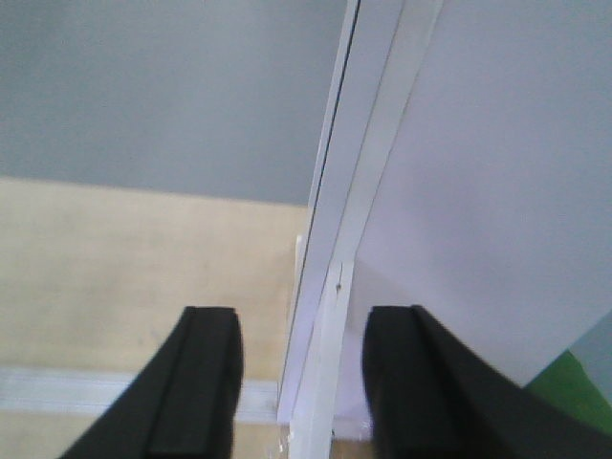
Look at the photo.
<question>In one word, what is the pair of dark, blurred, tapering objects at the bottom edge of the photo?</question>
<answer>Gripper</answer>
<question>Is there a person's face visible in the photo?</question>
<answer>No, there is not.</answer>
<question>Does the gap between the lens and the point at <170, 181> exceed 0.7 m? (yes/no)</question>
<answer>Yes</answer>
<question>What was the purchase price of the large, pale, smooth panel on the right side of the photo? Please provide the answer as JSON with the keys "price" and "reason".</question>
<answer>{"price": null, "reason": "The purchase price cannot be determined from the photo."}</answer>
